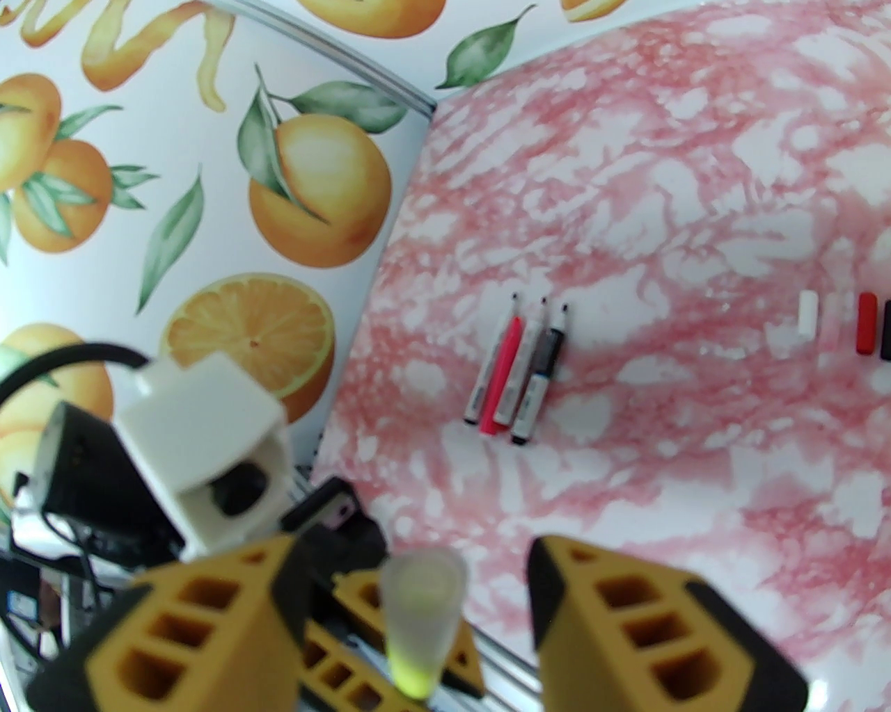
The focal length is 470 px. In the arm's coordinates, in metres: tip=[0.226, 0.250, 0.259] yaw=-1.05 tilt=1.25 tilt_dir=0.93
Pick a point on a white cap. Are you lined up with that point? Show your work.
White cap: at (422, 582)
Where the gripper would land if it went straight down: (724, 545)
Offset right in the image ≈ 0.018 m, after correcting for the viewing angle (in raw pixels, the point is left of the landing spot)
Offset up in the image ≈ -0.005 m
Image right, in the arm's axes = (cos(yaw), sin(yaw)) = (cos(-1.05), sin(-1.05)) = (0.498, -0.867)
Image up, in the arm's axes = (-sin(yaw), cos(yaw)) = (0.867, 0.498)
Move = offset right × image right + offset up × image up = 0.018 × (0.498, -0.867) + (-0.005) × (0.867, 0.498) = (0.005, -0.018) m
New position = tip + move = (0.226, 0.250) + (0.005, -0.018) = (0.231, 0.232) m
Distance to move = √(0.005² + (-0.018)²) = 0.019 m
Lined up (within 0.02 m)? 0.019 < 0.02, so yes
